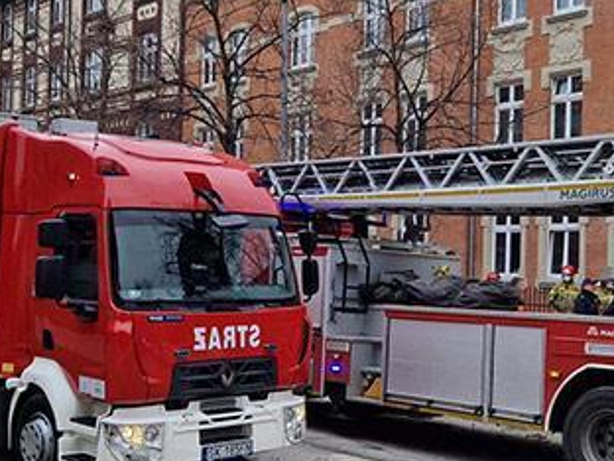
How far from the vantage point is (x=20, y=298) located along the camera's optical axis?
8.92 metres

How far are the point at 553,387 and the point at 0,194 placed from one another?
16.9 feet

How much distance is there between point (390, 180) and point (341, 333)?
1.80 m

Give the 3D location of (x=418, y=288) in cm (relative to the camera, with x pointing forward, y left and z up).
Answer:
(1127, -120, -63)

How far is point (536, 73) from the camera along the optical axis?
2558 centimetres

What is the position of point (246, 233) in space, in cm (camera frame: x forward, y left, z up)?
(916, 52, -3)

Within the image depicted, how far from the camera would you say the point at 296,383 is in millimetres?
9196

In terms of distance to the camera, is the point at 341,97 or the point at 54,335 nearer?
the point at 54,335

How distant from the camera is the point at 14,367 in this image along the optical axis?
8.92 meters

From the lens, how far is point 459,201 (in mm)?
10671

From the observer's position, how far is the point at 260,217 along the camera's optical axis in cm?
933

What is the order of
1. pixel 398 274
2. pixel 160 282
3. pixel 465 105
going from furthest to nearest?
1. pixel 465 105
2. pixel 398 274
3. pixel 160 282

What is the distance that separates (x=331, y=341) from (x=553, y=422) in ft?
9.88

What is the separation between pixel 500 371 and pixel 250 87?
23.8 meters

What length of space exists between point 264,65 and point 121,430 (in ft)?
86.5

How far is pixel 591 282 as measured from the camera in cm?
1151

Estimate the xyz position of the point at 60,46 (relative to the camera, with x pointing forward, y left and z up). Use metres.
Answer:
(27.40, 6.39, 4.77)

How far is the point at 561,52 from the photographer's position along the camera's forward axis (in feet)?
82.0

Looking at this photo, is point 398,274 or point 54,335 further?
point 398,274

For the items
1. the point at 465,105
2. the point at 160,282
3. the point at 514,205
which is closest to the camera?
the point at 160,282

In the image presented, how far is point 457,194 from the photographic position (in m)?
10.7

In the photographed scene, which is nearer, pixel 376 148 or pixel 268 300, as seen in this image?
pixel 268 300

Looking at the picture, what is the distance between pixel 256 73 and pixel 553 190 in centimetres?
1523
